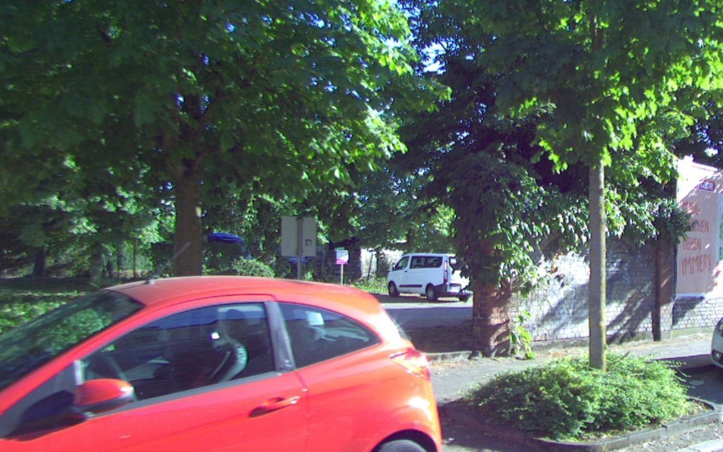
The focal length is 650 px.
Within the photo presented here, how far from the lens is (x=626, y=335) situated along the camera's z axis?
1136 centimetres

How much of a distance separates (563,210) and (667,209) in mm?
2873

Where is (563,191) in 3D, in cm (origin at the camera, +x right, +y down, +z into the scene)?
(325, -55, 1024)

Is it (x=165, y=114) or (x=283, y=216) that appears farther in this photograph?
(x=283, y=216)

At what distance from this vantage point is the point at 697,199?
12781 millimetres

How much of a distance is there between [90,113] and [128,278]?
4017mm

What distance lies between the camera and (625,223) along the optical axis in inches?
439

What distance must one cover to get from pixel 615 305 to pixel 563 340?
1518 mm

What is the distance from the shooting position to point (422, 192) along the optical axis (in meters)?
12.1

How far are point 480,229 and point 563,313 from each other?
2344mm

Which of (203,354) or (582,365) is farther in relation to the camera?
(582,365)

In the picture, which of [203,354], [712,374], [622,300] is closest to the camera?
[203,354]

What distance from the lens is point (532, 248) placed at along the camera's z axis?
1012cm

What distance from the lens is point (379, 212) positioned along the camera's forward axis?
107 ft

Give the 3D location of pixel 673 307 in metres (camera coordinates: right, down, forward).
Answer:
(6.11, 1.52, 12.12)

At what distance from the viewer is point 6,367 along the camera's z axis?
10.5 ft

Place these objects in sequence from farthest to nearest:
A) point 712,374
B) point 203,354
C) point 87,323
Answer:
point 712,374, point 203,354, point 87,323

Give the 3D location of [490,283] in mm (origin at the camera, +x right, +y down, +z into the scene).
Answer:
(1931, 822, 9584)

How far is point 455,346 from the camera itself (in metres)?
9.51

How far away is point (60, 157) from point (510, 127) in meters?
6.33

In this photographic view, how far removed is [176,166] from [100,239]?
19.0 m

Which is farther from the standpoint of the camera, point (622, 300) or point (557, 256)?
point (622, 300)

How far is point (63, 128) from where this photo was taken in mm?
7133
